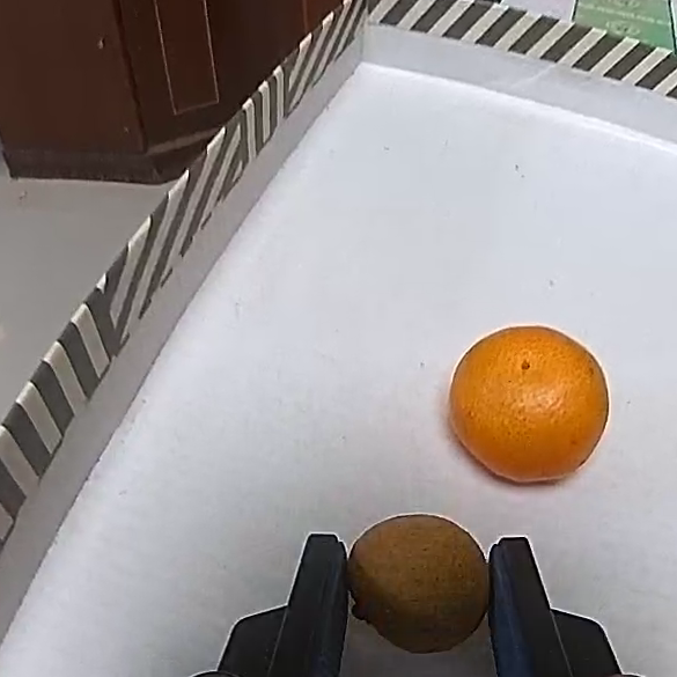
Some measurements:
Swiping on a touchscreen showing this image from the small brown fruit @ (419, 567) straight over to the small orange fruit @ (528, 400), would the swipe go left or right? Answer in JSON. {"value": "right"}
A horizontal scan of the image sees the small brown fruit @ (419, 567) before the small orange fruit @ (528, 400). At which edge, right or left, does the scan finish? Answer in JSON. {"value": "right"}
